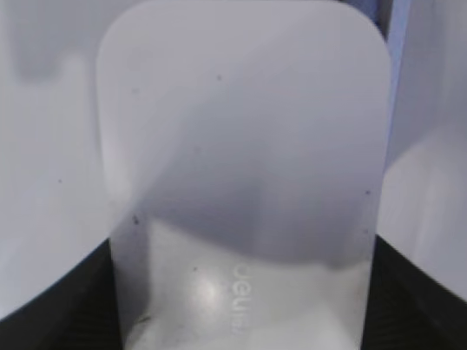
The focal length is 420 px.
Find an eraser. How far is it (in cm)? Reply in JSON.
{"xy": [244, 148], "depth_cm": 9.1}
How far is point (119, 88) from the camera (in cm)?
8.8
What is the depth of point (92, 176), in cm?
12.5
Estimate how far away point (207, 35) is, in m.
0.086
